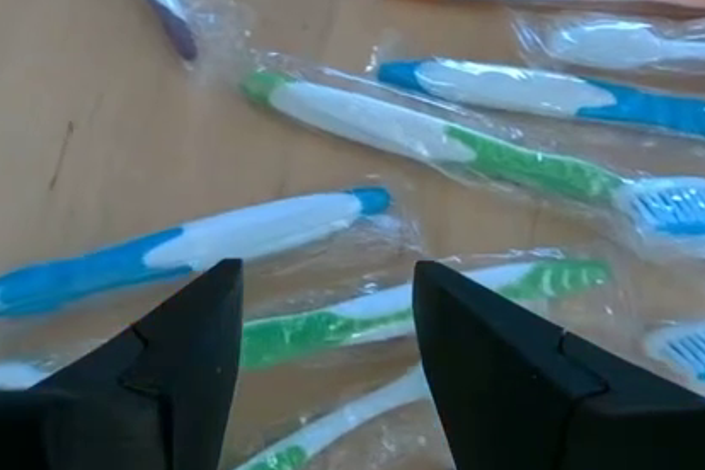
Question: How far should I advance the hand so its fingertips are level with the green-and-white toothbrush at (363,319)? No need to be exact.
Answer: approx. 3 centimeters

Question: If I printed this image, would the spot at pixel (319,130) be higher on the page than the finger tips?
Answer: yes

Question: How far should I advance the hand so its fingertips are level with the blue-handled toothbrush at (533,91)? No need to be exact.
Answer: approx. 7 centimeters

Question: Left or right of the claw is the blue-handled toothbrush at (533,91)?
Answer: right

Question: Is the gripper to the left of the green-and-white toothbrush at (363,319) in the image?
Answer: yes

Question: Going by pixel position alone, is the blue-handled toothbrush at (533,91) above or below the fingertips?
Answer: above

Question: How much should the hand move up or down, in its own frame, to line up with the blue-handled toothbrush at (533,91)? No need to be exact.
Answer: up 3 centimeters

